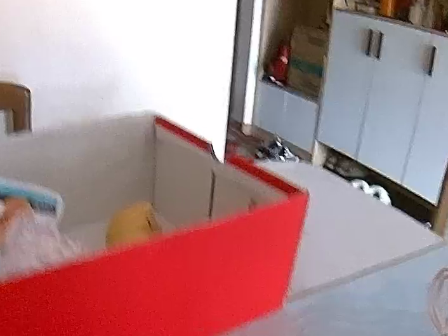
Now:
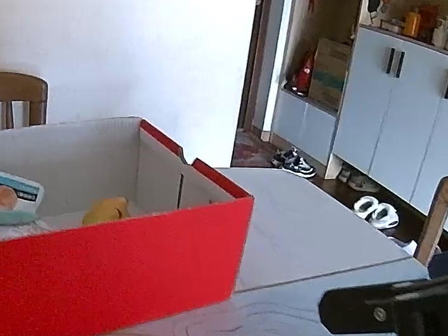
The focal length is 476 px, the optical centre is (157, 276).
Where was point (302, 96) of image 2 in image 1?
[281, 85]
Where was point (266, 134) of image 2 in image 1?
[247, 127]
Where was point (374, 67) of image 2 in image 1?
[353, 50]
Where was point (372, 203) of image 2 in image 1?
[363, 187]
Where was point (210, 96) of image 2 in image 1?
[198, 91]
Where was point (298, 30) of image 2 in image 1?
[271, 20]
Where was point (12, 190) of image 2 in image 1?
[27, 201]
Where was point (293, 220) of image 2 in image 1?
[323, 213]
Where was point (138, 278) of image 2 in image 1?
[192, 297]
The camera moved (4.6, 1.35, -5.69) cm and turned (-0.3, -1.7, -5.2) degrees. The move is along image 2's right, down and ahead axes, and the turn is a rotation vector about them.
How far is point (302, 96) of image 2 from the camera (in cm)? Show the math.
Match in image 1: (281, 85)
Lens distortion: too large to triangulate
Depth ≈ 278.3 cm
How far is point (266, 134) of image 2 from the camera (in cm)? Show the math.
Match in image 1: (247, 127)
Lens distortion: too large to triangulate
Depth ≈ 317.8 cm
